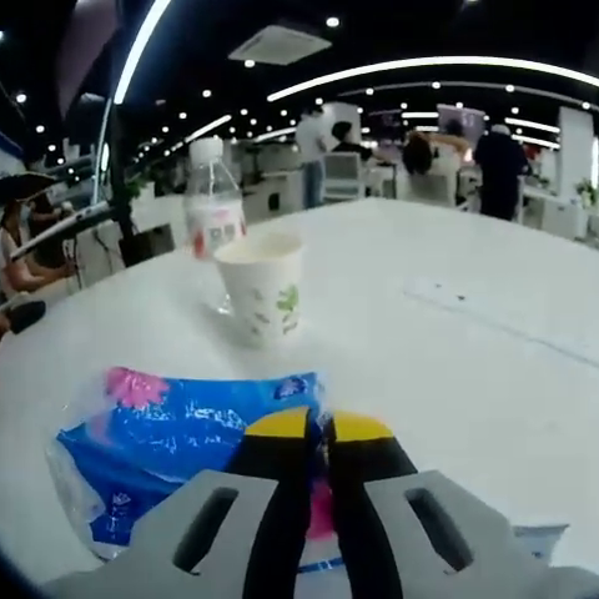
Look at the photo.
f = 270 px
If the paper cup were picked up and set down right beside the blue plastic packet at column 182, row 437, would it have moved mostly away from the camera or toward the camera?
toward the camera
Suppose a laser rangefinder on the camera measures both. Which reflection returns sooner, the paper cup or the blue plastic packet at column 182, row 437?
the blue plastic packet
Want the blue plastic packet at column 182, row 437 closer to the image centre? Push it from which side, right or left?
left
